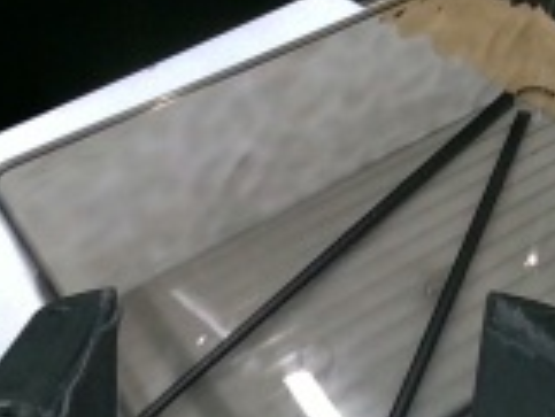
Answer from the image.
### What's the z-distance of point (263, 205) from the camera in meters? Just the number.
0.320

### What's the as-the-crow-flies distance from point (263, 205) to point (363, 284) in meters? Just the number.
0.057

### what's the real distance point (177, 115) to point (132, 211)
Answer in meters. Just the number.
0.041

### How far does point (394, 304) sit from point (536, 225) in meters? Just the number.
0.070

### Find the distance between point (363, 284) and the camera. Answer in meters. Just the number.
0.292

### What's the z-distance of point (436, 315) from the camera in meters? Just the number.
0.275

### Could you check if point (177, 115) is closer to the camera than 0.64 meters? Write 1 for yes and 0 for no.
1

